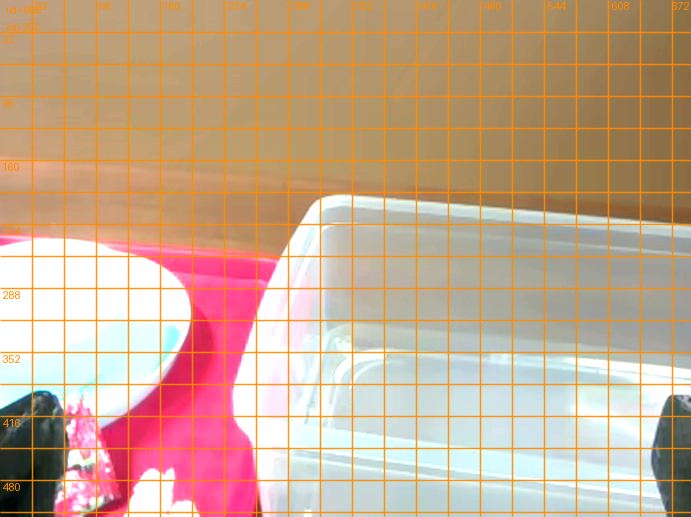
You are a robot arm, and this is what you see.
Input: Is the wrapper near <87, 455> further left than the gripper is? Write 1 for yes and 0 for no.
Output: 1
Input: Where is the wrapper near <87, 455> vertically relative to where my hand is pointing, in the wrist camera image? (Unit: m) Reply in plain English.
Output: Roughly 0.162 m down.
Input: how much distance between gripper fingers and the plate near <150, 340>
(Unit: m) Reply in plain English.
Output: 0.314 m away.
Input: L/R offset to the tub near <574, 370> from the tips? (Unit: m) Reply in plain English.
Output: 0.130 m right.
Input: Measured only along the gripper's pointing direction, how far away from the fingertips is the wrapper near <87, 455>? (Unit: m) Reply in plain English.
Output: 0.140 m in the pointing direction.
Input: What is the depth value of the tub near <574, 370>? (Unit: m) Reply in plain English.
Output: That's 0.374 m.
